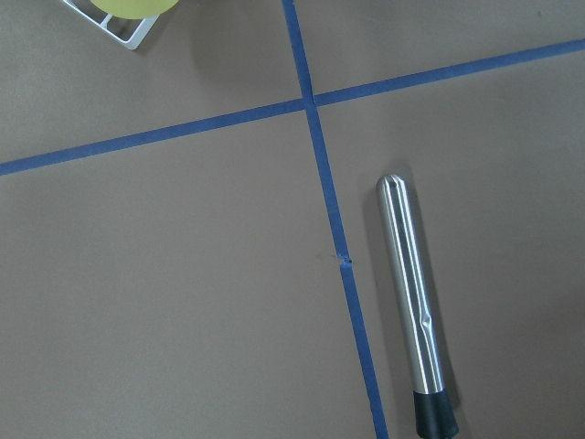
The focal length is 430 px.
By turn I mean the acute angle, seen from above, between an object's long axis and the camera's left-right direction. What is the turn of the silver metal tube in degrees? 80
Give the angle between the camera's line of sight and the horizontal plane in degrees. 89
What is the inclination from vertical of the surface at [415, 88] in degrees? 90
